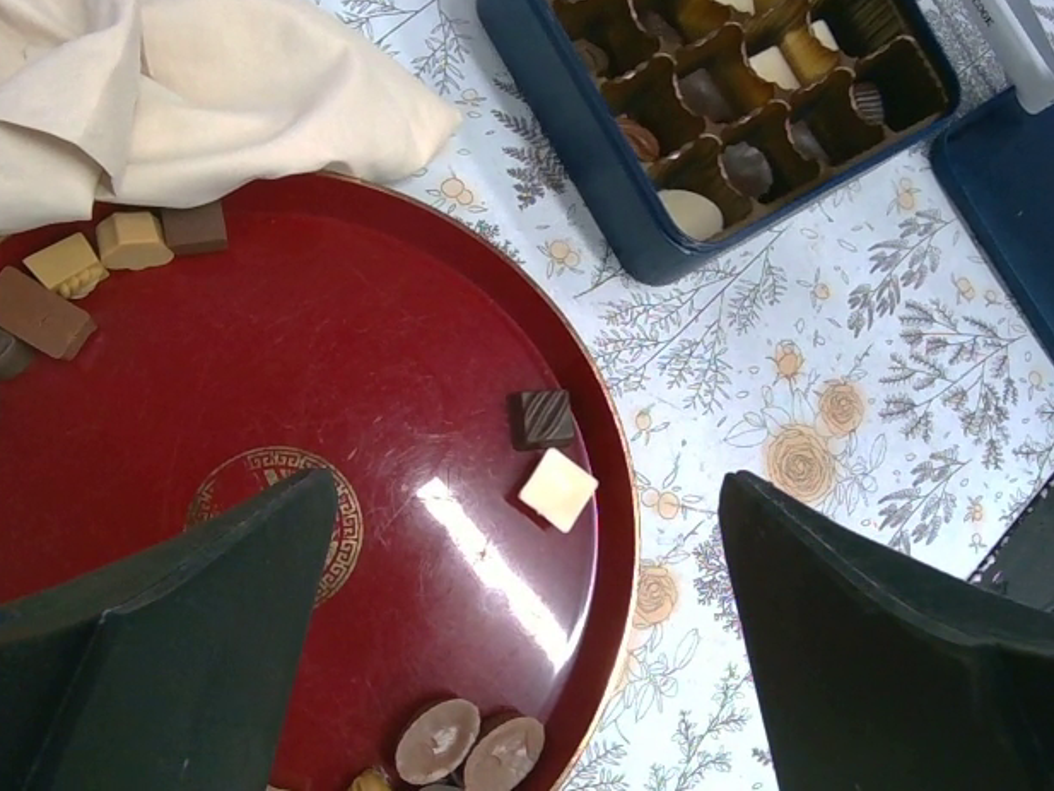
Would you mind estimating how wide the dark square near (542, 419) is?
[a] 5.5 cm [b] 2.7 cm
[b]
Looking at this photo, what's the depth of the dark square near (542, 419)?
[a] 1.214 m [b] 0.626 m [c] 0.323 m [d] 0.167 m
[c]
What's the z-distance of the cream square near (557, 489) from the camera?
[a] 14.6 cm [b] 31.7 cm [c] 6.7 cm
[b]
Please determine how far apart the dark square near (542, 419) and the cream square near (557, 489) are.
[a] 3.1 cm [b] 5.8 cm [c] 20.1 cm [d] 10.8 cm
[a]
